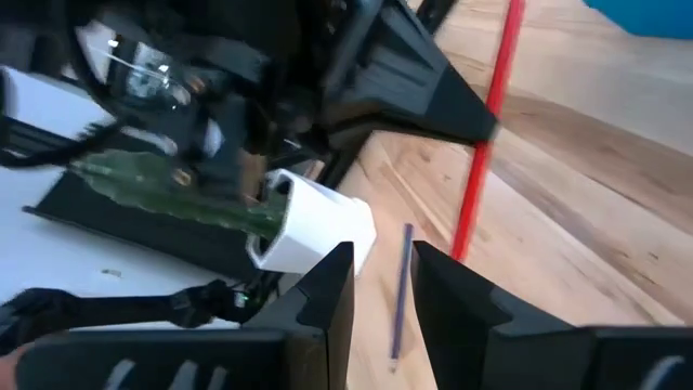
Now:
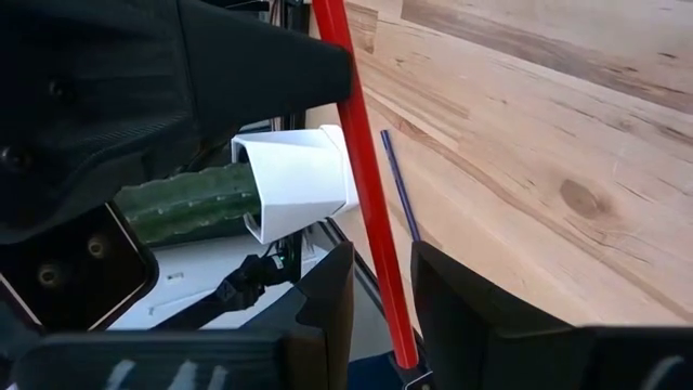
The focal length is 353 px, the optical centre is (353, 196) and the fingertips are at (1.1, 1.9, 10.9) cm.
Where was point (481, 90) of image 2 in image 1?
[505, 225]
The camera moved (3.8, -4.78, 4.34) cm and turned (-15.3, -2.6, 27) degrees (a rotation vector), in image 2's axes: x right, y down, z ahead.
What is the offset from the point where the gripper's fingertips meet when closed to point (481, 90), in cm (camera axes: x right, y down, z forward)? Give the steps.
Match in image 1: (505, 225)
Lens distortion: small
With the camera's turn undone = (505, 225) rotated by (15.3, 2.6, -27) degrees = (504, 51)
Disparity in y = 51 - 90 = -39 px
Pixels from centre = 51 - 196 = -145 px
Depth = (focal length * move down - pixels from centre * move ahead) / disparity = (353 * (-4.78) - (-145) * 4.34) / (-39) = (-1687.34 - (-629.3)) / (-39) = -1058.04 / (-39) = 27.1 cm
Right of the camera = (x - centre x) * depth / focal length = (481 - 353) * 27.1 / 353 = 9.8 cm
Down from the camera = (y - centre y) * depth / focal length = (90 - 196) * 27.1 / 353 = -8.1 cm
From the fingertips = (right, down, depth) - fingertips = (9.8, -8.1, 27.1) - (1.1, 1.9, 10.9) = (8.7, -10.0, 16.2) cm
Between the fingers? no
